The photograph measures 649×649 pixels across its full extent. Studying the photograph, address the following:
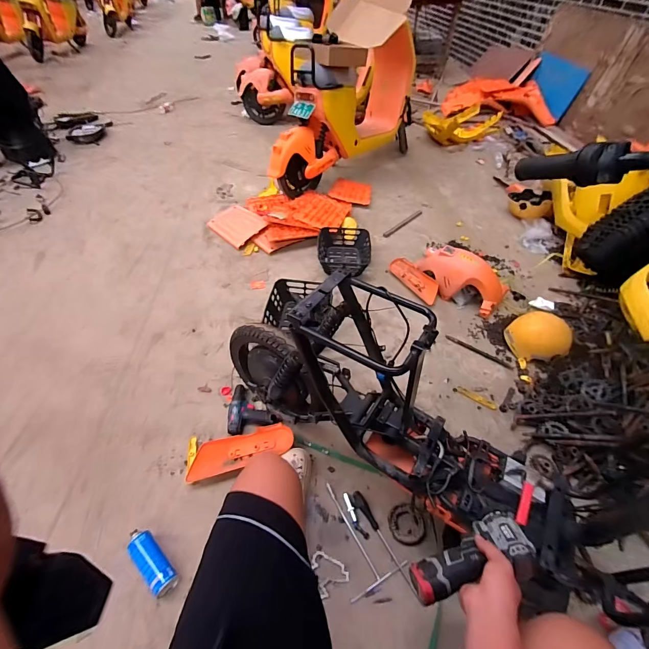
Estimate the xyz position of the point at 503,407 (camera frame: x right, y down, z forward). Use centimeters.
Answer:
(73.2, 34.0, 139.9)

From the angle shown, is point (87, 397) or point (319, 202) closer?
point (87, 397)

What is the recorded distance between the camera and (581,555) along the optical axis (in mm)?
1036

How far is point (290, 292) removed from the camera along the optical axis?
1700 mm

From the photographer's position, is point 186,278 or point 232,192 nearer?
point 186,278

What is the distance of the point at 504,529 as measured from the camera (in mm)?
590

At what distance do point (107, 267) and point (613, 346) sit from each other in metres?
2.547

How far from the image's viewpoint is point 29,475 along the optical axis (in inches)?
43.82

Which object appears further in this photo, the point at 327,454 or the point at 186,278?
the point at 186,278

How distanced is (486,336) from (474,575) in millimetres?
1328

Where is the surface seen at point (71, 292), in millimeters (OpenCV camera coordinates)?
(-1323, -167, 1788)

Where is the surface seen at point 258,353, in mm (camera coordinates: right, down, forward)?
(-215, 96, 1116)

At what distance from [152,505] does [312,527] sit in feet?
1.653

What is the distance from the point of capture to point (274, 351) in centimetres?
102.3

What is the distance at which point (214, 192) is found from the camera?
8.666 feet

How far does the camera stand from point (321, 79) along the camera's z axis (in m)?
2.088

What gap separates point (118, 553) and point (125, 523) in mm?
78

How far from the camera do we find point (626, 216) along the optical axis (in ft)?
6.097

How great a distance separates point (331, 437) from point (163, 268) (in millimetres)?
1389

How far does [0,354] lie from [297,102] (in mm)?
2168

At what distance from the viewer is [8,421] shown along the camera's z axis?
1.219 m

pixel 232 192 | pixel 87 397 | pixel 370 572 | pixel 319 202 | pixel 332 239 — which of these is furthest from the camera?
pixel 232 192

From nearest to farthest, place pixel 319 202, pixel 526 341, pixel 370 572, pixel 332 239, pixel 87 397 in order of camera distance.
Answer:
pixel 370 572 < pixel 87 397 < pixel 526 341 < pixel 332 239 < pixel 319 202
